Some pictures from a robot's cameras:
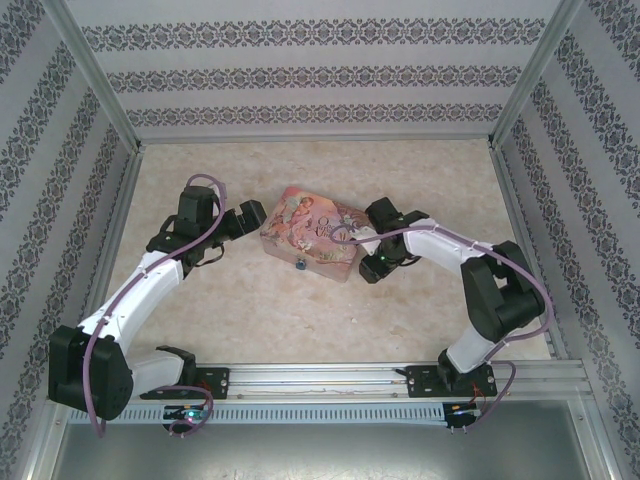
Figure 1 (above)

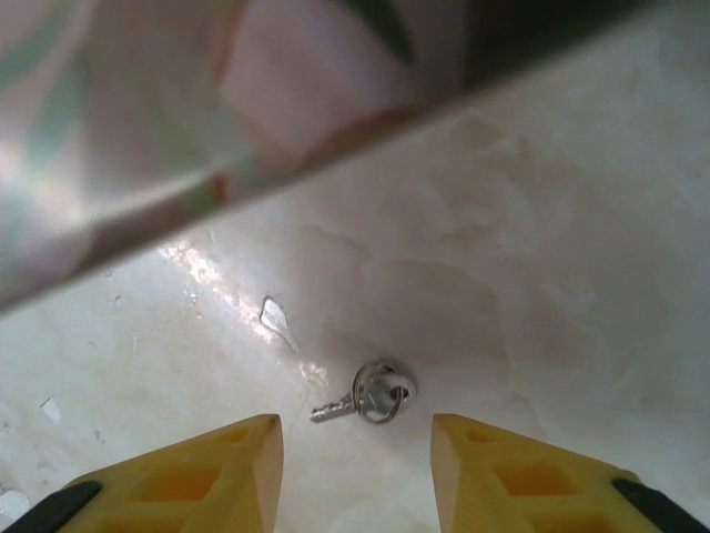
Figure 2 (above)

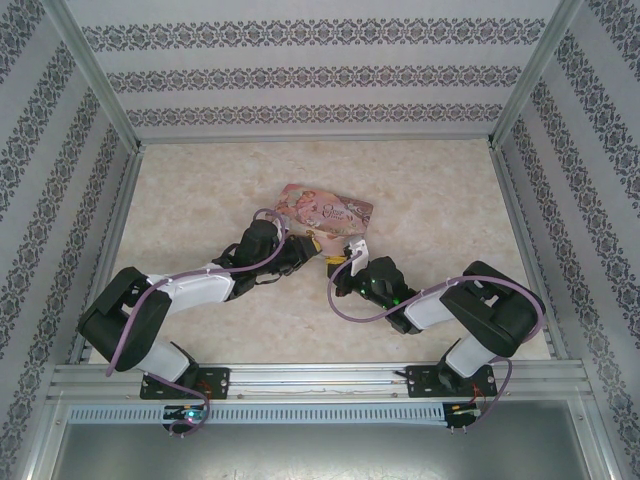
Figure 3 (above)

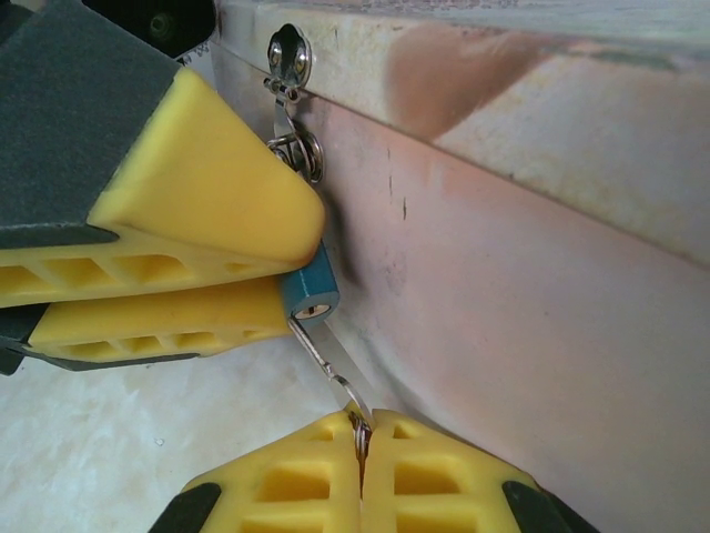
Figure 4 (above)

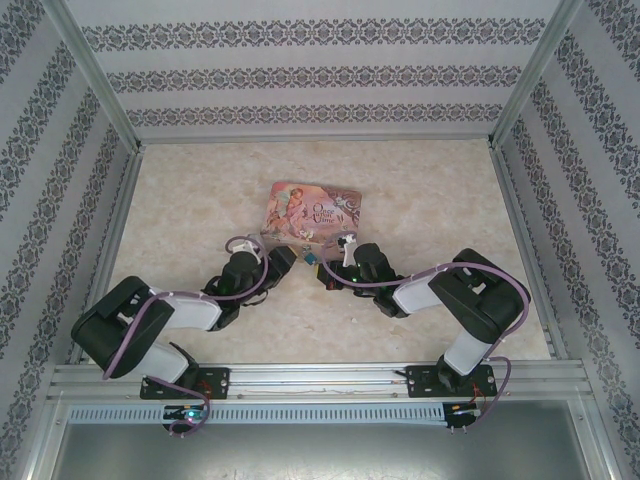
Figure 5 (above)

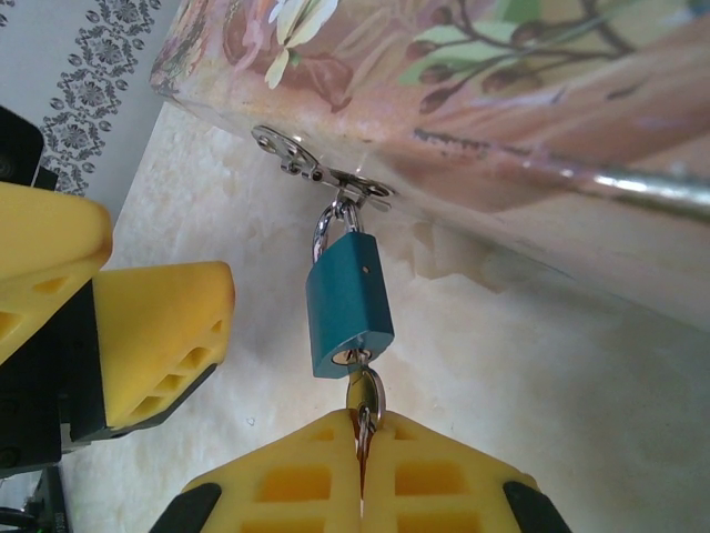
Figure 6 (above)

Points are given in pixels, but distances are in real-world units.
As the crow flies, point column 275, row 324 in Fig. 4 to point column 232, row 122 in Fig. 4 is 47mm.
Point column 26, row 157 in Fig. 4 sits 63mm from the camera.
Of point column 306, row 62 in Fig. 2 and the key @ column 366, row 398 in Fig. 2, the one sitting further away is the key @ column 366, row 398 in Fig. 2.
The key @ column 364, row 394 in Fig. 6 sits 86mm from the camera.
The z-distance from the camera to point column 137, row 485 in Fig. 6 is 276mm.
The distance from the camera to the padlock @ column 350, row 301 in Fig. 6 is 87mm.
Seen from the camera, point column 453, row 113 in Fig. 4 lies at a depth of 61mm.
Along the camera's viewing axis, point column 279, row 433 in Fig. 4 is 195mm out.
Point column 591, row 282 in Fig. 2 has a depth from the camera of 104mm.
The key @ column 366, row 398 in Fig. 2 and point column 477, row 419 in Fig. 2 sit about 30mm from each other.
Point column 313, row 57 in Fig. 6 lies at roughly 78mm from the camera.
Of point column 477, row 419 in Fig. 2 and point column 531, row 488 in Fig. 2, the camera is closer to point column 531, row 488 in Fig. 2.
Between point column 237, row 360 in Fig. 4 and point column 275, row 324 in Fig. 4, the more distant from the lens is point column 237, row 360 in Fig. 4.
